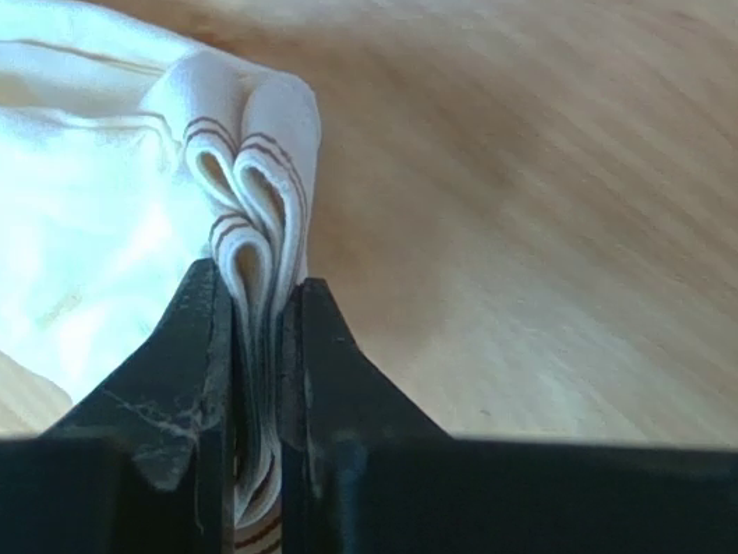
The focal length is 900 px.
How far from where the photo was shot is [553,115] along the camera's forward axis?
16.0cm

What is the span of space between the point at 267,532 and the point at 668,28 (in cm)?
10.0

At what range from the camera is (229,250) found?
0.411 feet

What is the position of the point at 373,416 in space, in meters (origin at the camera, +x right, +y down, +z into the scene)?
(0.000, 0.013, 0.089)

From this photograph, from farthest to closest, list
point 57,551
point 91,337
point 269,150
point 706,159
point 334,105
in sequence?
point 91,337
point 334,105
point 706,159
point 269,150
point 57,551

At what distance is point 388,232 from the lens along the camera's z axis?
18.0 cm

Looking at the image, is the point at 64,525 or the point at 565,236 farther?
the point at 565,236

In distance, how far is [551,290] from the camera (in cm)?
17.2

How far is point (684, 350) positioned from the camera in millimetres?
167

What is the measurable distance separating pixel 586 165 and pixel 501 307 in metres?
0.033

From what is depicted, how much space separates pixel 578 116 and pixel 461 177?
2.4 cm

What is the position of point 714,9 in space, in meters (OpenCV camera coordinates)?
(0.054, -0.042, 0.144)

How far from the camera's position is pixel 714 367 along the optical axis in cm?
16.7

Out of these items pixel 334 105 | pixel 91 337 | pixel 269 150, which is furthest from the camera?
pixel 91 337

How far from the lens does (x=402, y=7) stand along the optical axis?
162 mm

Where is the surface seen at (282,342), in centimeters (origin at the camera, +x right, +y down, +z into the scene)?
(-1.1, 0.8, 11.1)

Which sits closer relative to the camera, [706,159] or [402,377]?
[706,159]

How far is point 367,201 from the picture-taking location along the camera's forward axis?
0.179 meters

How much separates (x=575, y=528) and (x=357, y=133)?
0.475ft

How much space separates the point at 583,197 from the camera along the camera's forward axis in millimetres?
163

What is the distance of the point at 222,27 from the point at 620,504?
0.158 metres

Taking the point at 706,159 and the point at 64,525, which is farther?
the point at 706,159

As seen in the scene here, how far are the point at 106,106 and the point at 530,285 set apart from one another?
0.094m
